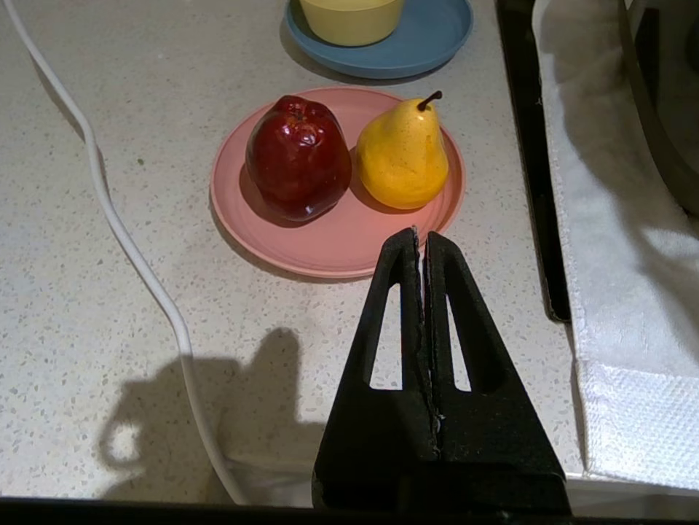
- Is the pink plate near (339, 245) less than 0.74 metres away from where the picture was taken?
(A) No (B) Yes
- (B) Yes
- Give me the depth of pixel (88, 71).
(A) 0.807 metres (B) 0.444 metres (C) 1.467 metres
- (B) 0.444 metres
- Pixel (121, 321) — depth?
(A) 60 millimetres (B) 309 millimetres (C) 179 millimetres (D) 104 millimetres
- (B) 309 millimetres
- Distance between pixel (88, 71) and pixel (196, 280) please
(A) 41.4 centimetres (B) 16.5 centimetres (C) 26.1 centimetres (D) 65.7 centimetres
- (C) 26.1 centimetres
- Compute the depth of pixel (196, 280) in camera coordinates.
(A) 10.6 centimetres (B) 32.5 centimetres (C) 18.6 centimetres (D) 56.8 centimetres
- (B) 32.5 centimetres
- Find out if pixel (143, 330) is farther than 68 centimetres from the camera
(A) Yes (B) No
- (B) No
